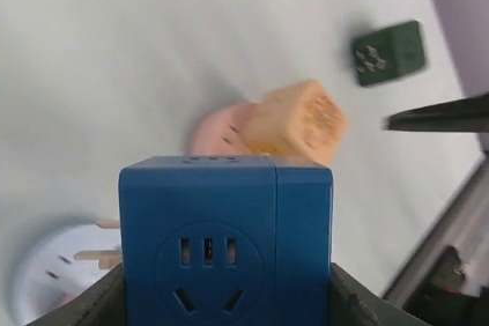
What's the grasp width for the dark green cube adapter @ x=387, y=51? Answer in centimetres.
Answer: Around 5.4 centimetres
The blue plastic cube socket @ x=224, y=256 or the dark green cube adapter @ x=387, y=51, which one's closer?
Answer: The blue plastic cube socket
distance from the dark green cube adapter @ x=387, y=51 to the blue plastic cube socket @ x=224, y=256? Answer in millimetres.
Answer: Around 435 millimetres
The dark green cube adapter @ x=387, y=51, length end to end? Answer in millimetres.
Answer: Around 76 millimetres
